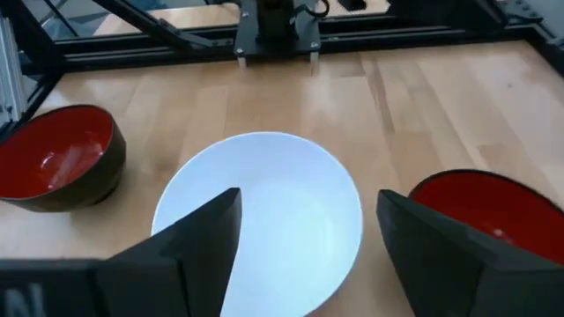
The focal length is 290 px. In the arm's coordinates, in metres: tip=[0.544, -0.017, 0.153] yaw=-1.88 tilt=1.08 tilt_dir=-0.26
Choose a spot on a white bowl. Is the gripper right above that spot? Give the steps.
White bowl: pixel (300, 238)
Where the gripper would land: (309, 296)
Error right in the picture ≈ -0.004 m
Error up in the picture ≈ 0.060 m
Picture right, in the arm's axes = (cos(yaw), sin(yaw)) = (cos(-1.88), sin(-1.88)) = (-0.304, -0.953)
Picture up, in the arm's axes = (-sin(yaw), cos(yaw)) = (0.953, -0.304)
Move = error right · picture right + error up · picture up = -0.004 · (-0.304, -0.953) + 0.060 · (0.953, -0.304) = (0.058, -0.014) m
Target = tip + move = (0.544, -0.017) + (0.058, -0.014) = (0.602, -0.031) m
Distance to move = √(0.058² + (-0.014)²) = 0.060 m
Lined up (within 0.02 m)? 0.060 ≥ 0.02, so no
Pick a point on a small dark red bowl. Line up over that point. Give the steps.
Small dark red bowl: pixel (63, 152)
Where the gripper would land: (309, 296)
Error right in the picture ≈ -0.250 m
Error up in the picture ≈ 0.142 m
Picture right, in the arm's axes = (cos(yaw), sin(yaw)) = (cos(-1.88), sin(-1.88)) = (-0.304, -0.953)
Picture up, in the arm's axes = (-sin(yaw), cos(yaw)) = (0.953, -0.304)
Move = error right · picture right + error up · picture up = -0.250 · (-0.304, -0.953) + 0.142 · (0.953, -0.304) = (0.211, 0.195) m
Target = tip + move = (0.544, -0.017) + (0.211, 0.195) = (0.755, 0.178) m
Distance to move = √(0.211² + 0.195²) = 0.287 m
Lined up already (within 0.02 m)? 0.287 ≥ 0.02, so no
